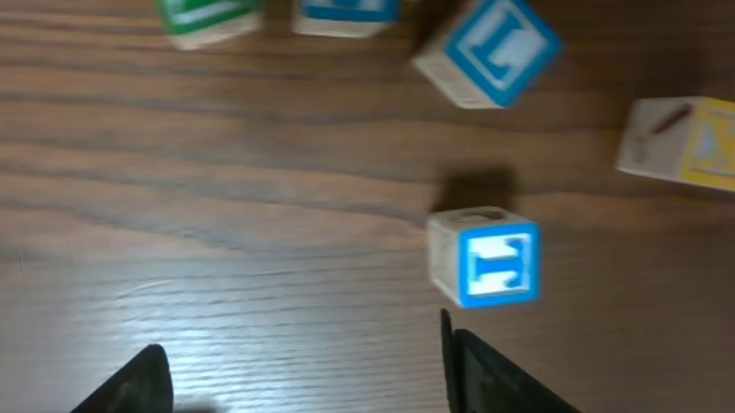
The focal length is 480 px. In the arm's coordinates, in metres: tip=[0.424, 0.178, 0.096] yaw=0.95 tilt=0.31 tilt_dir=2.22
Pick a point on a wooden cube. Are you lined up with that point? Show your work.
Wooden cube: at (695, 137)
Spot straight below the gripper: (274, 260)
Error right in the picture ≈ 0.150 m
Error up in the picture ≈ 0.050 m
Picture right, in the arm's axes = (cos(yaw), sin(yaw)) = (cos(0.95), sin(0.95)) = (0.582, 0.813)
Picture up, in the arm's axes = (-sin(yaw), cos(yaw)) = (-0.813, 0.582)
Move = error right × picture right + error up × picture up = 0.150 × (0.582, 0.813) + 0.050 × (-0.813, 0.582) = (0.047, 0.151) m
New position = tip + move = (0.424, 0.178) + (0.047, 0.151) = (0.471, 0.329) m
Distance to move = √(0.047² + 0.151²) = 0.158 m
Lined up (within 0.02 m)? 0.158 ≥ 0.02, so no
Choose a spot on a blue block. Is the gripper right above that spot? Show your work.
Blue block: at (500, 248)
Spot straight below the gripper: (274, 260)
Error right in the picture ≈ 0.080 m
Error up in the picture ≈ 0.010 m
Picture right, in the arm's axes = (cos(yaw), sin(yaw)) = (cos(0.95), sin(0.95)) = (0.582, 0.813)
Picture up, in the arm's axes = (-sin(yaw), cos(yaw)) = (-0.813, 0.582)
Move = error right × picture right + error up × picture up = 0.080 × (0.582, 0.813) + 0.010 × (-0.813, 0.582) = (0.038, 0.071) m
New position = tip + move = (0.424, 0.178) + (0.038, 0.071) = (0.462, 0.249) m
Distance to move = √(0.038² + 0.071²) = 0.081 m
Lined up (within 0.02 m)? 0.081 ≥ 0.02, so no
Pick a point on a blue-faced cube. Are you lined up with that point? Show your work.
Blue-faced cube: at (486, 56)
Spot straight below the gripper: (274, 260)
Error right in the picture ≈ 0.069 m
Error up in the picture ≈ 0.077 m
Picture right, in the arm's axes = (cos(yaw), sin(yaw)) = (cos(0.95), sin(0.95)) = (0.582, 0.813)
Picture up, in the arm's axes = (-sin(yaw), cos(yaw)) = (-0.813, 0.582)
Move = error right × picture right + error up × picture up = 0.069 × (0.582, 0.813) + 0.077 × (-0.813, 0.582) = (-0.022, 0.101) m
New position = tip + move = (0.424, 0.178) + (-0.022, 0.101) = (0.402, 0.279) m
Distance to move = √((-0.022)² + 0.101²) = 0.103 m
Lined up (within 0.02 m)? 0.103 ≥ 0.02, so no
